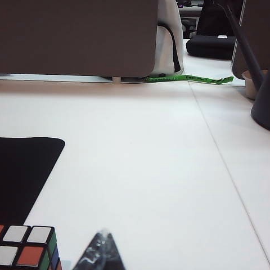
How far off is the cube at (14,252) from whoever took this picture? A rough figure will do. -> About 19 cm
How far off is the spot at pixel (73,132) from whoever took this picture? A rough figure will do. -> About 46 cm
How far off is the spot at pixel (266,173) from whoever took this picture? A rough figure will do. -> About 37 cm
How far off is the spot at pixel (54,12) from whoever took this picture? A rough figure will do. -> About 61 cm
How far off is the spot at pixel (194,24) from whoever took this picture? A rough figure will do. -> About 317 cm
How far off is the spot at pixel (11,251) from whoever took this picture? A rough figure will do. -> About 19 cm
